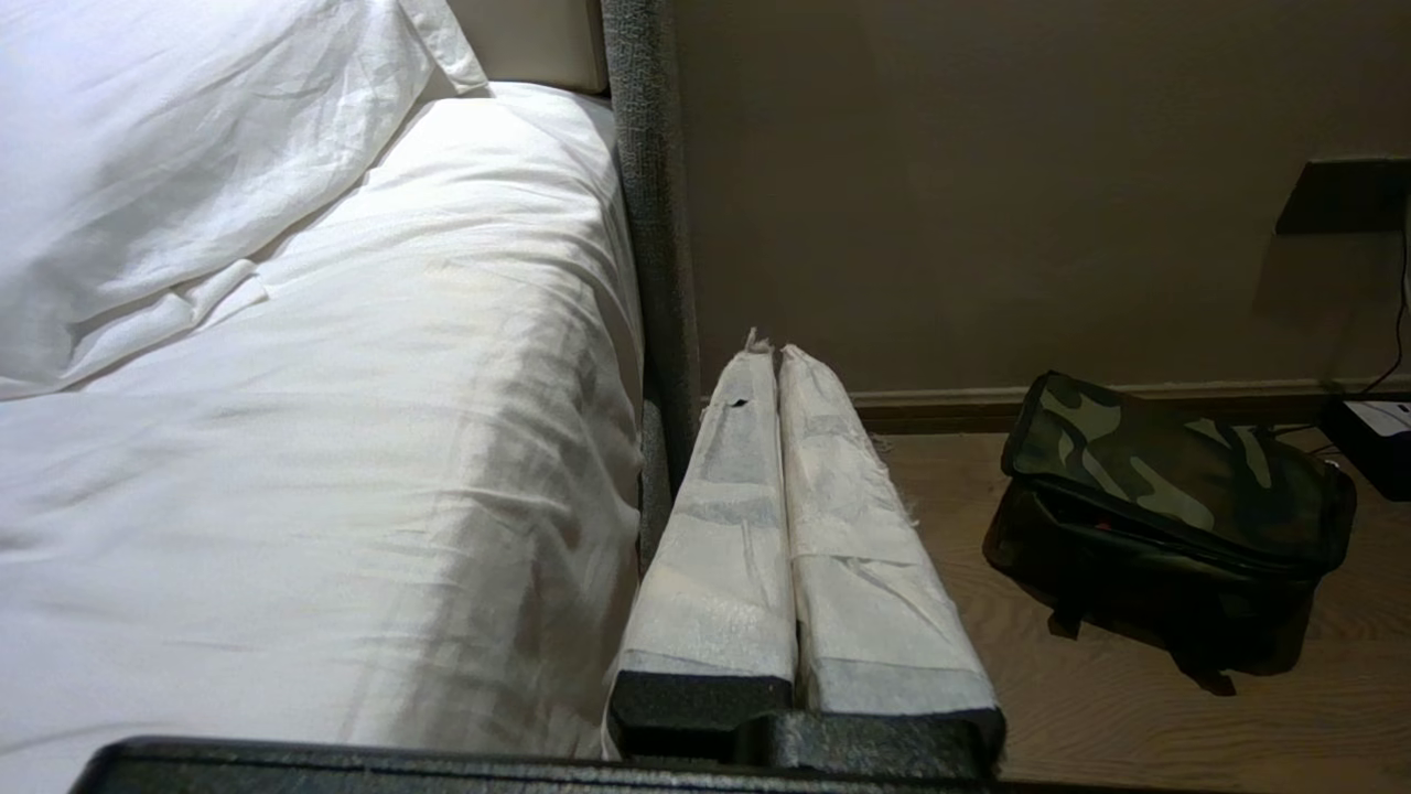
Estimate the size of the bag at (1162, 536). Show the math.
True span ≈ 26.8 cm
Endpoints: (1129, 633), (1203, 417)
Span in pixels = sqrt((1203 - 1129)^2 + (633 - 417)^2) = 228 px
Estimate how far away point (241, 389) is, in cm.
30.4
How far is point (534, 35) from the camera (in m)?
0.592
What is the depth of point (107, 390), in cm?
30.6
